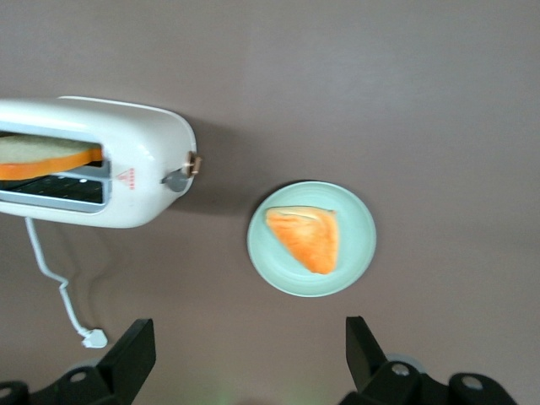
In the camera's view, would moving the gripper a little to the right bring it sideways nearer to the toaster?
No
If this image is rotated 90 degrees counterclockwise, would the toaster end up below or above the gripper?
Below
